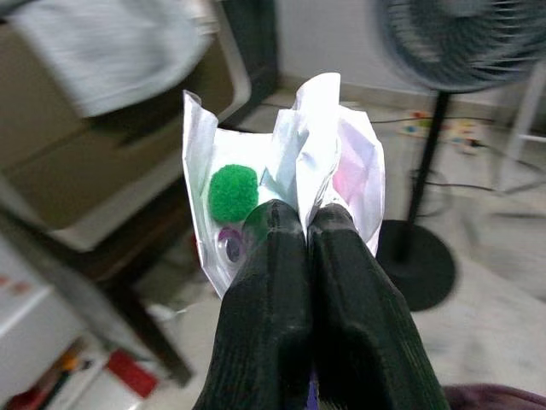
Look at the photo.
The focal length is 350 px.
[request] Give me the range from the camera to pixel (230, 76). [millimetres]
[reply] 543 mm
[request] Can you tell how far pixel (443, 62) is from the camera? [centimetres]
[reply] 50.2 cm
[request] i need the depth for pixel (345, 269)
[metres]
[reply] 0.065 m
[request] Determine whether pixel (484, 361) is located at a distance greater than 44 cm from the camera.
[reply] yep
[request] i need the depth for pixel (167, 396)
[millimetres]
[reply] 775 mm
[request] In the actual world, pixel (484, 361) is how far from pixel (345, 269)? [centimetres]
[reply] 91.4 cm
